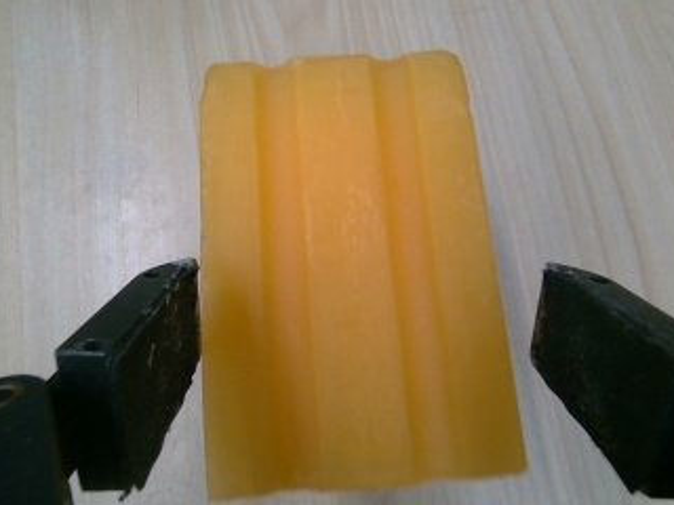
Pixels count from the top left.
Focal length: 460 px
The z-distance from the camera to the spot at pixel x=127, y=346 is 65mm.
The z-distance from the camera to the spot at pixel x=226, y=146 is 115mm.
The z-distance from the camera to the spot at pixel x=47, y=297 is 189mm.
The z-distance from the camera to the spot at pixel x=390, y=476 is 100mm.
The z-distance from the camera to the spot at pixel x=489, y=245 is 111mm.
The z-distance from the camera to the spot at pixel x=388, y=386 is 103mm.
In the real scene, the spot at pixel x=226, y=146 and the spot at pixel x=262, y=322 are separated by 46mm, point to point.
